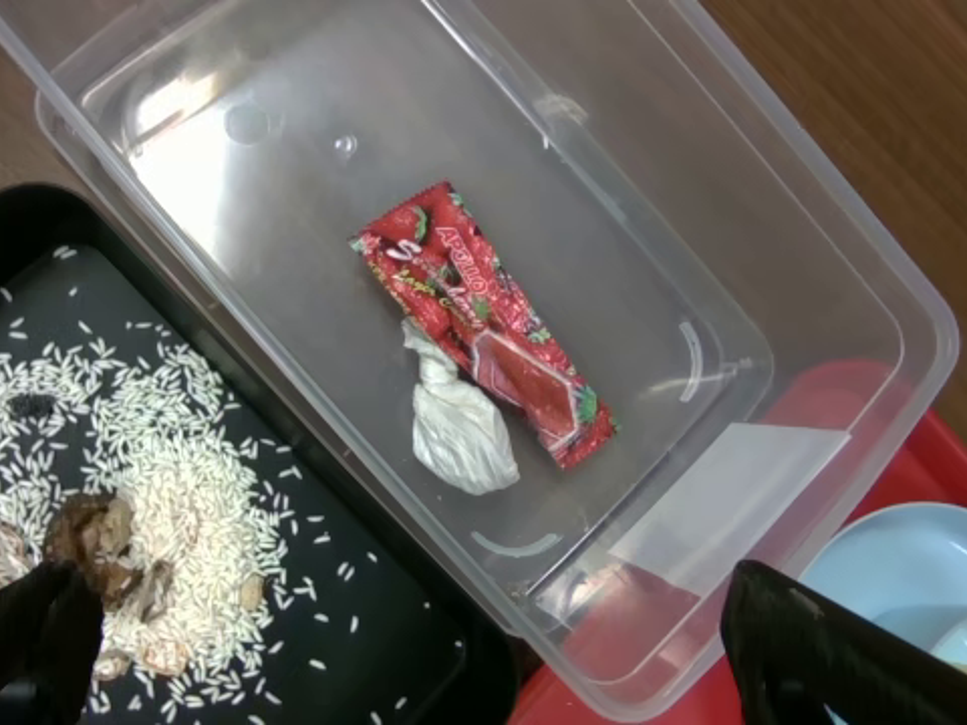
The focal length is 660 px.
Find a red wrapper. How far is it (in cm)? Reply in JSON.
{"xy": [426, 250], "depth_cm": 27.9}
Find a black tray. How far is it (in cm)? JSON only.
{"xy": [426, 653], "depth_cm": 27.7}
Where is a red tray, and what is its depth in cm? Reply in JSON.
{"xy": [937, 472], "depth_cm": 32.8}
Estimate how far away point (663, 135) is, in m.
0.275
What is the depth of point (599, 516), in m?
0.296
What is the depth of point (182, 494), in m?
0.265
